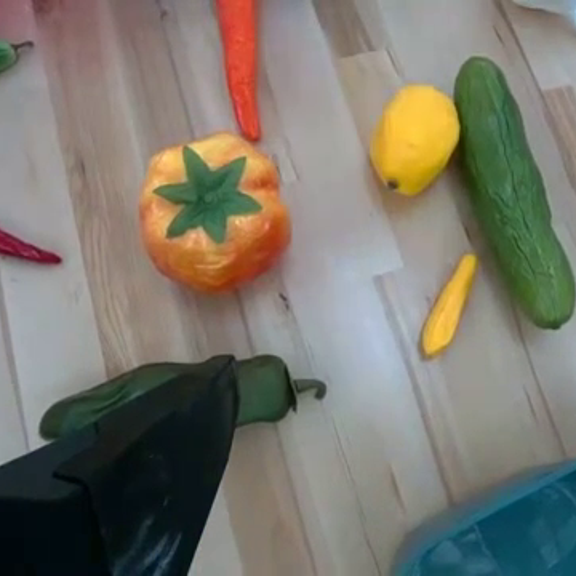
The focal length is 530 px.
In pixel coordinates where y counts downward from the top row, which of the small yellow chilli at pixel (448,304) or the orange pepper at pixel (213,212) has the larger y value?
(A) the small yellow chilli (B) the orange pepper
(A)

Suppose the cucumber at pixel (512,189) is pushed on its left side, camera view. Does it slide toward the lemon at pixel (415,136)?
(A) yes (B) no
(B)

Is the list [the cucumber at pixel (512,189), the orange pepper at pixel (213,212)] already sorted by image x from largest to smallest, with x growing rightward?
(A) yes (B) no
(A)

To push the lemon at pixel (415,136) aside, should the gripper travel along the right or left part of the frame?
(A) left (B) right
(B)

